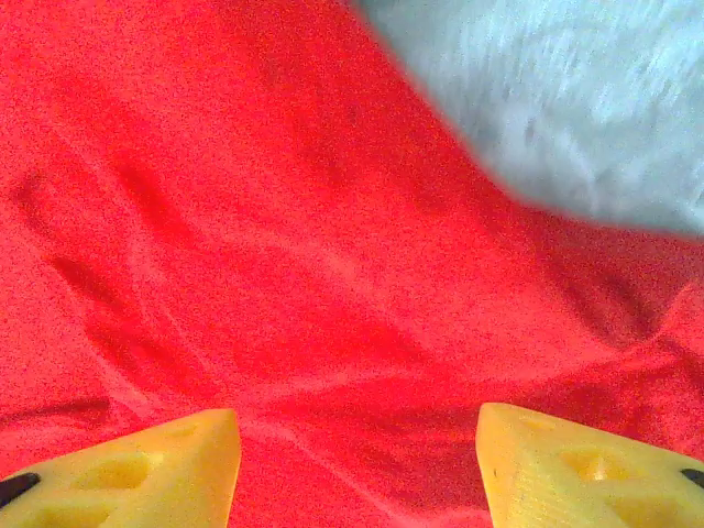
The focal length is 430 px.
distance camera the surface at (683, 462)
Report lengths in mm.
65 millimetres
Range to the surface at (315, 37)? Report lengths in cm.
12.9 centimetres
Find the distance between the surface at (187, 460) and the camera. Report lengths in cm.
6.9 centimetres
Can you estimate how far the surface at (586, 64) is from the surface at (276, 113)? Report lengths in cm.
9.1 centimetres
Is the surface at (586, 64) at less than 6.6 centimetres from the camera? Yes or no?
No
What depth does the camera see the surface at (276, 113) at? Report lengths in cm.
14.0 centimetres
